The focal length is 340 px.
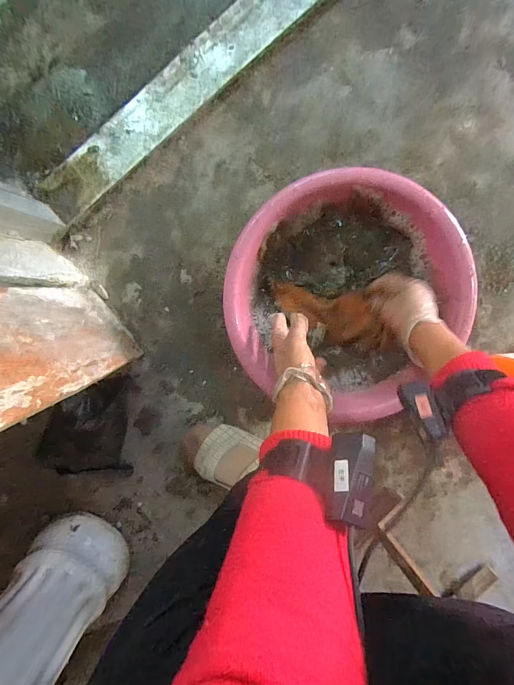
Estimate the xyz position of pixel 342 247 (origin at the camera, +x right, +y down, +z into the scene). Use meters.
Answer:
(0.135, -0.151, 0.531)

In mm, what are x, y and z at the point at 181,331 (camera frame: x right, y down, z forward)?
(-129, -19, 586)

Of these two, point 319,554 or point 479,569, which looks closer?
point 319,554

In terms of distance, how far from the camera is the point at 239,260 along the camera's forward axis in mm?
470

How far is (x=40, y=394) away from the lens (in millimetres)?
348

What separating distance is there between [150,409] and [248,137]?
1.577 ft

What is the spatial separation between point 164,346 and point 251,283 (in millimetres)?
194

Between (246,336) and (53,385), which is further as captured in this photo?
(246,336)

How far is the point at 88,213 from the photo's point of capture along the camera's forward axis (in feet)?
1.80

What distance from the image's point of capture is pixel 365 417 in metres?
0.49

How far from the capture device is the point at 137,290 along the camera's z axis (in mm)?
574

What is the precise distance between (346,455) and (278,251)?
35.4cm

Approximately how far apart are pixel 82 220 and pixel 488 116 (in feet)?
2.15

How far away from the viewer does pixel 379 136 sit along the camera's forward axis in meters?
0.52

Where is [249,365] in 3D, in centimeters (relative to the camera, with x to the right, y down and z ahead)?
(-1.0, 3.3, 49.0)

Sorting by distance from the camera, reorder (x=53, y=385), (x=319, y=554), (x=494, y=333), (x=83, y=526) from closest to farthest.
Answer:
1. (x=319, y=554)
2. (x=53, y=385)
3. (x=494, y=333)
4. (x=83, y=526)

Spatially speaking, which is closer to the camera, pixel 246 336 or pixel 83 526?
pixel 246 336

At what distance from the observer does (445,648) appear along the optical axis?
0.32m

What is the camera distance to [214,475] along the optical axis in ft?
1.87

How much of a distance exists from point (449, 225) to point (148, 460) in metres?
0.62

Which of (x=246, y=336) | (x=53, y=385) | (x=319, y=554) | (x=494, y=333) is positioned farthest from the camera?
(x=494, y=333)

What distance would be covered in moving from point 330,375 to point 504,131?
46.3 cm

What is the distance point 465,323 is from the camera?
46.6 cm
